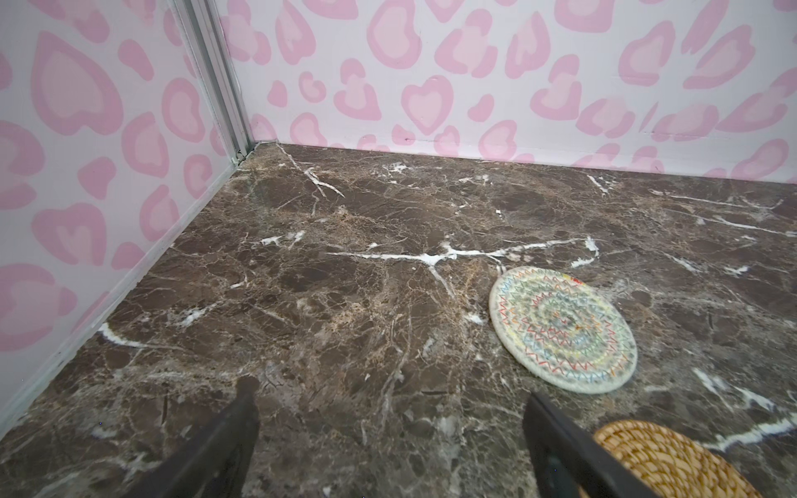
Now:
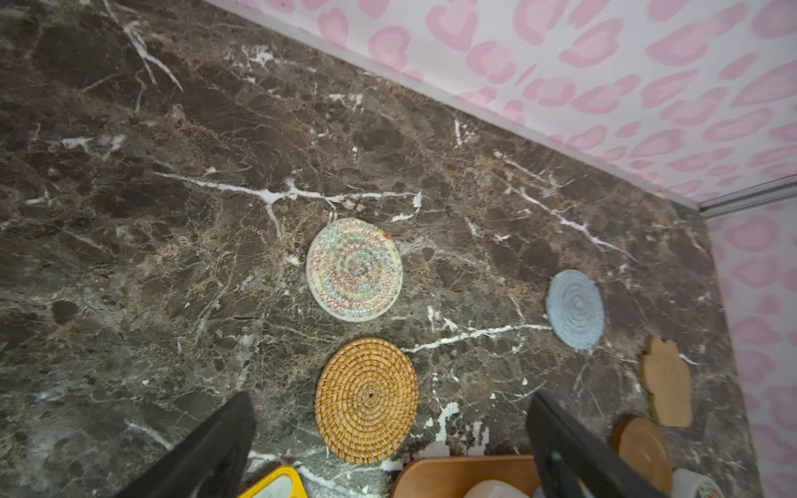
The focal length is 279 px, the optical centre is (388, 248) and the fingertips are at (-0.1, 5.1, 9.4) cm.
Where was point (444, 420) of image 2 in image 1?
out of view
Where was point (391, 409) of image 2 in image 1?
out of view
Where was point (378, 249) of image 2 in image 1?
[574, 295]
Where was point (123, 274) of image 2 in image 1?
[302, 344]
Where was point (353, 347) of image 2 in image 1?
[611, 436]
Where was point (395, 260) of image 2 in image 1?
[605, 306]
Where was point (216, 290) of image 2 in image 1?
[397, 358]
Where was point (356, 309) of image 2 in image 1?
[585, 372]
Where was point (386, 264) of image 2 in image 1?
[595, 311]
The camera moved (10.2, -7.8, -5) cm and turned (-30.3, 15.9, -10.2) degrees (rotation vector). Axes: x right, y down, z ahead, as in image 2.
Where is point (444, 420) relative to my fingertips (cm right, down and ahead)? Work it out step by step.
In image 1: out of view, so can't triangulate
Depth by eye ≈ 30.4 cm
Right of the camera ≈ 6.2 cm
Down from the camera ≈ 17.5 cm
From the fingertips = (right, down, depth) − fingertips = (6.2, 17.5, 30.4) − (-0.1, 5.1, 9.4) = (6.3, 12.4, 21.0) cm
Would closing now pinch that exact spot? no
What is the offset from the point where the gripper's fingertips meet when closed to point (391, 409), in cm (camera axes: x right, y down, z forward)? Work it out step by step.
In image 1: out of view, so can't triangulate
Depth by eye ≈ 28.4 cm
Right of the camera ≈ 0.4 cm
Down from the camera ≈ 15.3 cm
From the fingertips = (right, down, depth) − fingertips = (0.4, 15.3, 28.4) − (-0.1, 5.1, 9.4) = (0.5, 10.2, 19.0) cm
Would closing now pinch that exact spot? no
